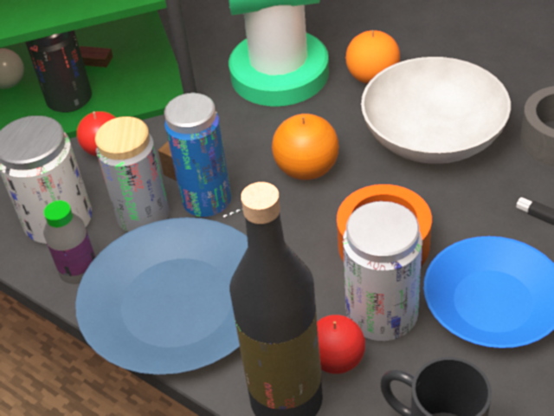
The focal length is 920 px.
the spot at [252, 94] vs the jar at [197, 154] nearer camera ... the jar at [197, 154]
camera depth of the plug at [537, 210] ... 1.086 meters
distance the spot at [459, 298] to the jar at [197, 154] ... 0.337 meters
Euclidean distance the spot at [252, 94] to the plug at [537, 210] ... 0.418 meters
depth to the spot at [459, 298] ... 1.019 meters
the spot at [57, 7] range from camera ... 1.164 meters
